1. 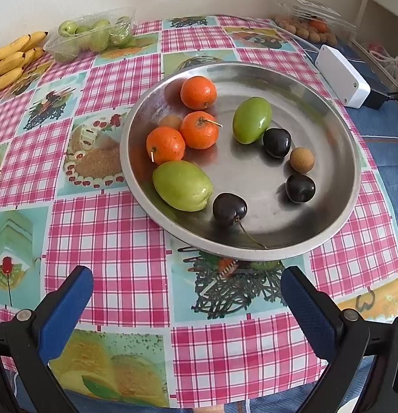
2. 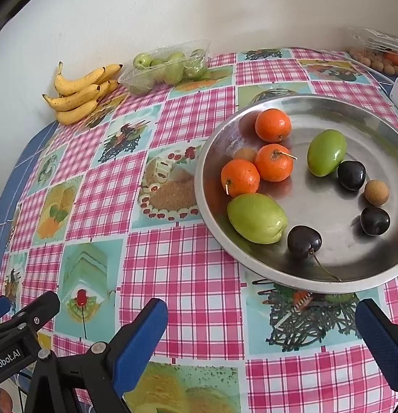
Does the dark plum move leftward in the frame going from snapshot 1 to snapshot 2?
no
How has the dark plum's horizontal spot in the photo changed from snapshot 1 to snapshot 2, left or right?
right
